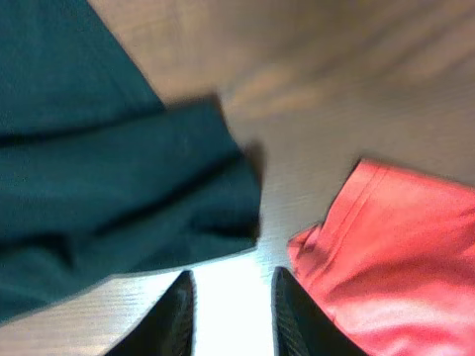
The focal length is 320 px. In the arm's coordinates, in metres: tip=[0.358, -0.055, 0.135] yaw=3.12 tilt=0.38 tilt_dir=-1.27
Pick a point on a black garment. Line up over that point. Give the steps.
Black garment: at (84, 184)
Going straight down, the gripper lands at: (258, 210)
Gap right in the picture ≈ -0.138 m
Gap up in the picture ≈ 0.017 m
Picture right, in the arm's axes = (cos(yaw), sin(yaw)) = (cos(3.12), sin(3.12)) = (-1.000, 0.022)
Picture up, in the arm's axes = (-sin(yaw), cos(yaw)) = (-0.022, -1.000)
Move = gap right · picture right + gap up · picture up = -0.138 · (-1.000, 0.022) + 0.017 · (-0.022, -1.000) = (0.138, -0.020) m
Goal = tip + move = (0.358, -0.055) + (0.138, -0.020) = (0.496, -0.075) m
Distance to move = √(0.138² + (-0.020)²) = 0.139 m
Lined up already (within 0.02 m)? 0.139 ≥ 0.02, so no
